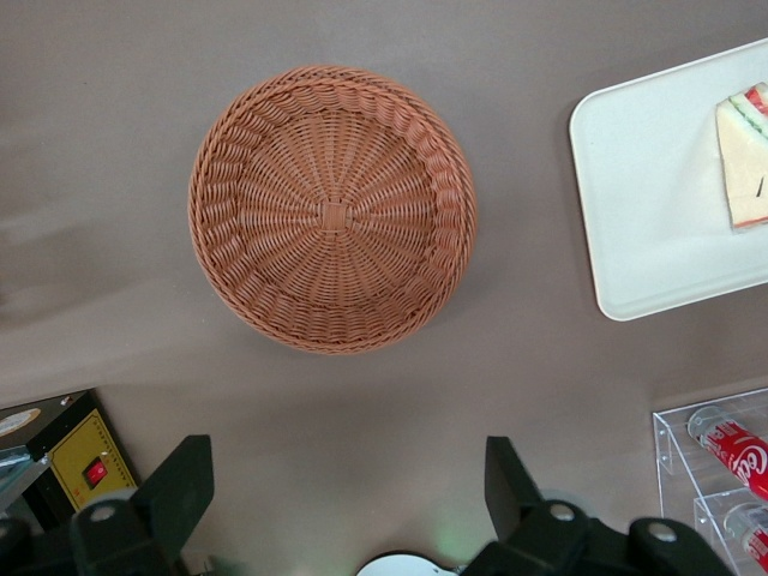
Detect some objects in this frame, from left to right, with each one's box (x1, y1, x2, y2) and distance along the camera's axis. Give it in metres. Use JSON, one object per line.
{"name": "brown wicker basket", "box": [188, 66, 476, 354], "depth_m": 0.505}
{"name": "white rectangular tray", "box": [570, 38, 768, 320], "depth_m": 0.535}
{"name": "clear acrylic rack", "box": [653, 389, 768, 576], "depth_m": 0.566}
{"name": "red soda bottle", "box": [688, 406, 768, 500], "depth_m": 0.524}
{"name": "sandwich", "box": [716, 83, 768, 229], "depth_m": 0.476}

